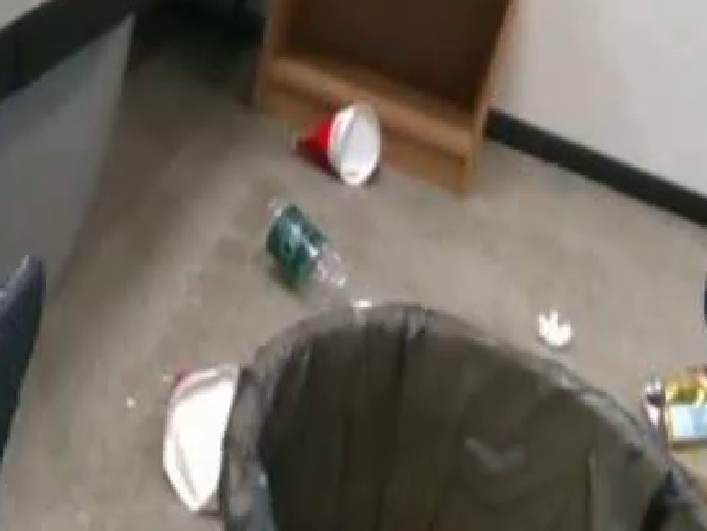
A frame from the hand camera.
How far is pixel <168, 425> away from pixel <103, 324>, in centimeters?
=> 16 centimeters
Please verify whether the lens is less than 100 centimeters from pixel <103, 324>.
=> yes
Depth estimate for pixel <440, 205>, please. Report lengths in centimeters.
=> 131 centimeters
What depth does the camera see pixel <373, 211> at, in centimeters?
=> 121 centimeters
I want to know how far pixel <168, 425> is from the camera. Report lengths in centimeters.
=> 69 centimeters
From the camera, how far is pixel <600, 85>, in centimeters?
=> 157 centimeters
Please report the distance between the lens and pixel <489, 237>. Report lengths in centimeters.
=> 127 centimeters
